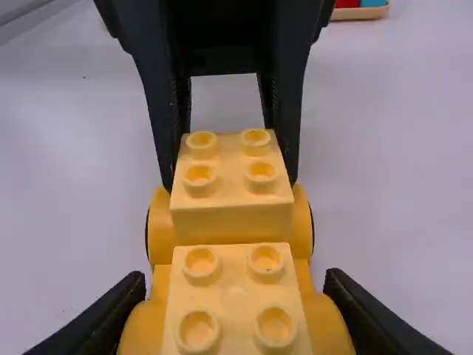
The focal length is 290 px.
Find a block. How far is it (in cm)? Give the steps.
Pixel: (235, 302)
Edge pixels: (168, 298), (301, 298)
Apparent size = 301 - 168 = 133 px
Real size ~ 3.1 cm
Distance from the camera = focal length * real size / apparent size = 290 * 3.1 / 133 = 6.8 cm
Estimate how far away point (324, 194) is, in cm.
14.8
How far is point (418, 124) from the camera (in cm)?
19.2
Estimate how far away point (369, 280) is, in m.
0.113
